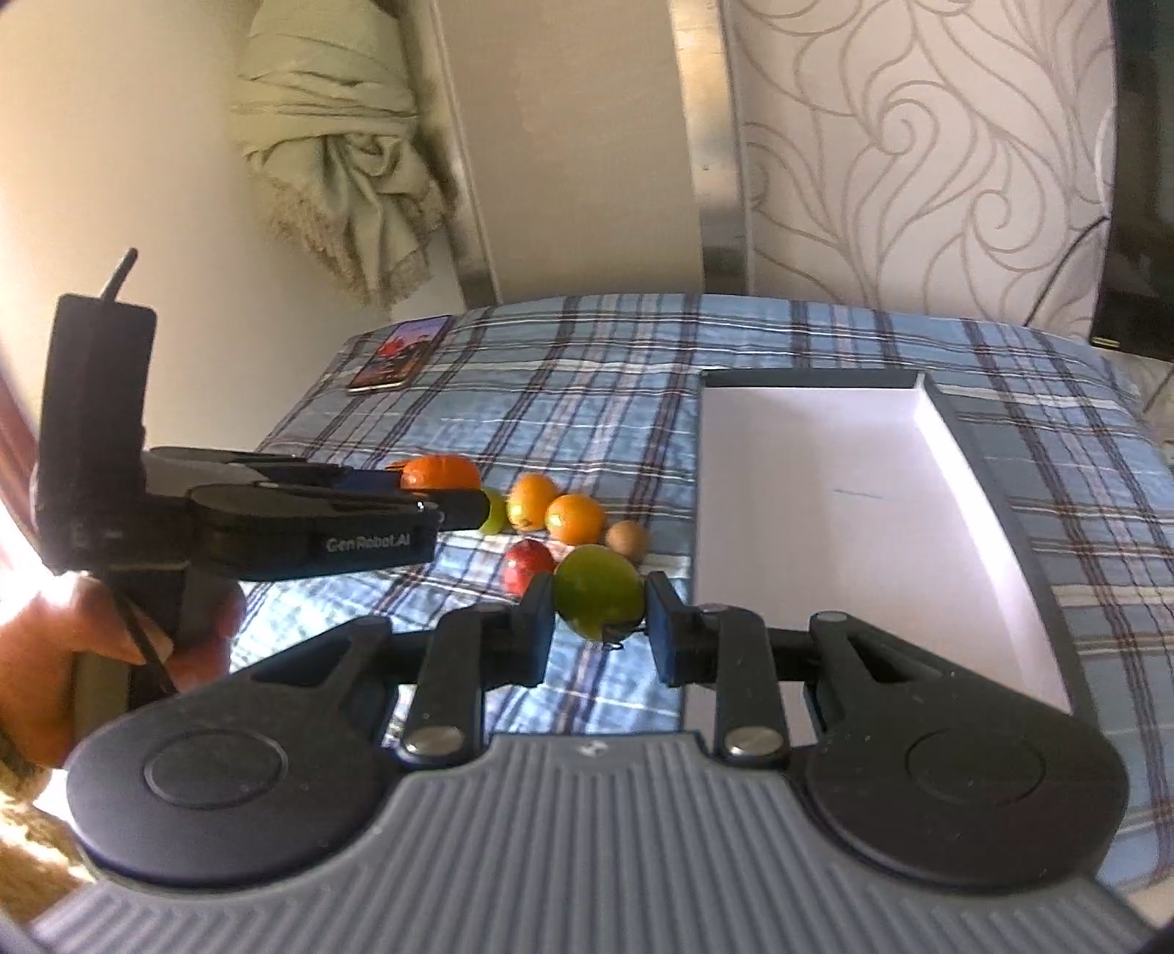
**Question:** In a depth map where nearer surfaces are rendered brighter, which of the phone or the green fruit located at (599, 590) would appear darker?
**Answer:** the phone

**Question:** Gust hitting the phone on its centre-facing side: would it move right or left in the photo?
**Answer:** left

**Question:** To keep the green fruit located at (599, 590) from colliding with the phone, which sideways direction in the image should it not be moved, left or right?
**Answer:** left

